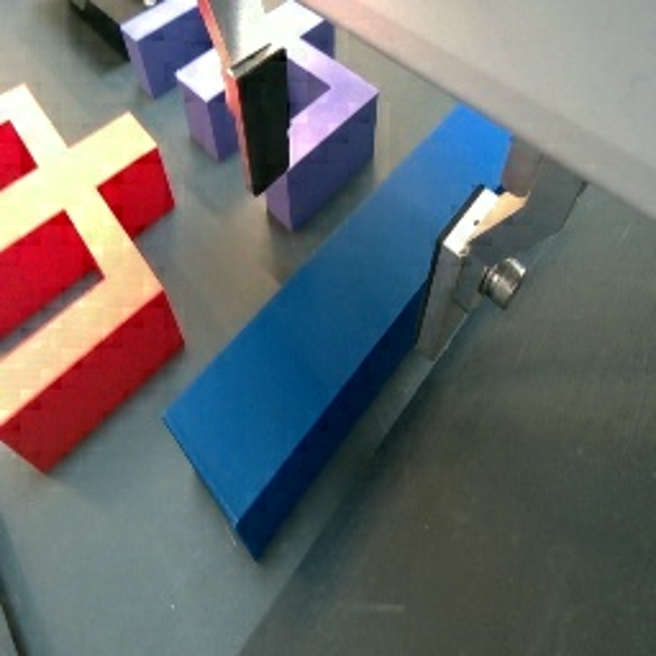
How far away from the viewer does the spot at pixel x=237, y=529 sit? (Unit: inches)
4.4 inches
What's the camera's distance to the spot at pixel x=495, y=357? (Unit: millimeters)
139 millimeters
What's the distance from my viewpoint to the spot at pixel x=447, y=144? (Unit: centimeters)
17.9 centimeters
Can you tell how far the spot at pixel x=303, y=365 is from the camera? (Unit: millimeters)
131 millimeters
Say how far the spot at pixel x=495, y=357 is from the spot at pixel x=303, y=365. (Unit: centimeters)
6.7 centimeters
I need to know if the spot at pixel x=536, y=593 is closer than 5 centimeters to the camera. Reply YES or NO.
NO
